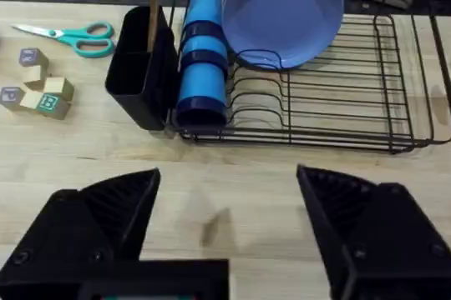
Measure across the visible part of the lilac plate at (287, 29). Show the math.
Physical size ≈ 17.0 cm
Edges: (225, 35), (335, 35)
Size in pixels = 335 - 225 = 110 px
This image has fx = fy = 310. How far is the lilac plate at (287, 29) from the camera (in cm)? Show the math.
Distance from the camera = focal length * physical size / size in pixels = 310 * 17.0 / 110 = 47.9 cm
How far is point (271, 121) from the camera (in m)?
0.508
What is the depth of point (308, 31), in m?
0.481
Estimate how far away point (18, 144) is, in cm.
49.7
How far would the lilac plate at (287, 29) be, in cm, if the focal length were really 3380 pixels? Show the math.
Distance from the camera = focal length * physical size / size in pixels = 3380 * 17.0 / 110 = 522.4 cm
